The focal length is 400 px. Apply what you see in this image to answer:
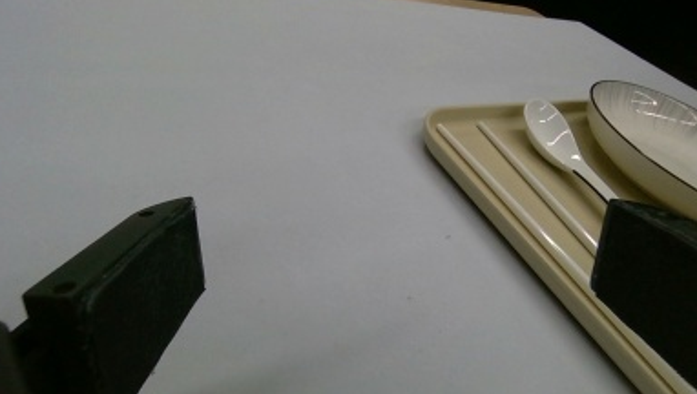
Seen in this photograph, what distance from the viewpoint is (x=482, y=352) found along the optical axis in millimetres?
154

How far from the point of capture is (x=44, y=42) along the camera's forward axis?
0.22 m

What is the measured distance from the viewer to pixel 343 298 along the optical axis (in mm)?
154

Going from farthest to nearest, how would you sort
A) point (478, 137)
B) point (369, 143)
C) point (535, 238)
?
point (478, 137)
point (369, 143)
point (535, 238)

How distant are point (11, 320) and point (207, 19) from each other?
0.25 metres

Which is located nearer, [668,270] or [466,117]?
[668,270]

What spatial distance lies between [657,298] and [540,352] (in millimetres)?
105

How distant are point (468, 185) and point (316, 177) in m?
0.08

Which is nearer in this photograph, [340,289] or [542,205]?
[340,289]

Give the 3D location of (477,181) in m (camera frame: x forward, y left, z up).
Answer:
(0.216, -0.070, 0.008)

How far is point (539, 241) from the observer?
0.21 meters

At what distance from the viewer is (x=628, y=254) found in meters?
0.08

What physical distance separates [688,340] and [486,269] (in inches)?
4.80

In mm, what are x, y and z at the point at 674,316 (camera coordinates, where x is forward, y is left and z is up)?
(69, -59, -22)

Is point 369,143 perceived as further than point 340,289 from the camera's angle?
Yes

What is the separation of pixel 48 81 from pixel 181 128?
71mm

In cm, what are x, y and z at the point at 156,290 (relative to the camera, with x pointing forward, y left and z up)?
(7.0, 3.4, -1.7)

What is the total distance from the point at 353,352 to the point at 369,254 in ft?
0.15

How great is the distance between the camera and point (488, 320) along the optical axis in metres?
0.17

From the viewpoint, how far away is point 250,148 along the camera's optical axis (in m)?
0.20

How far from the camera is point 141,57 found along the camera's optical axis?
9.37 inches

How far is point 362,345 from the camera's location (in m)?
0.14

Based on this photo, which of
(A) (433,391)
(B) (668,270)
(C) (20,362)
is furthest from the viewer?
(A) (433,391)
